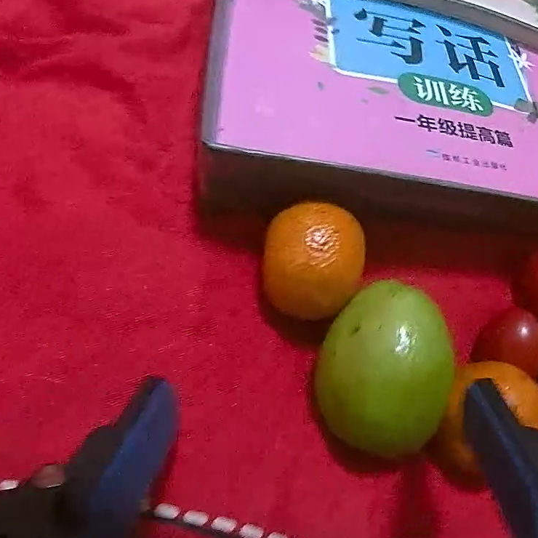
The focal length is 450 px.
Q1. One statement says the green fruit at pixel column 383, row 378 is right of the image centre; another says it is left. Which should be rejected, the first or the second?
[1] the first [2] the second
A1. 2

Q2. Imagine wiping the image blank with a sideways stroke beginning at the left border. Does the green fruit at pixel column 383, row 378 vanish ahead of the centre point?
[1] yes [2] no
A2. 2

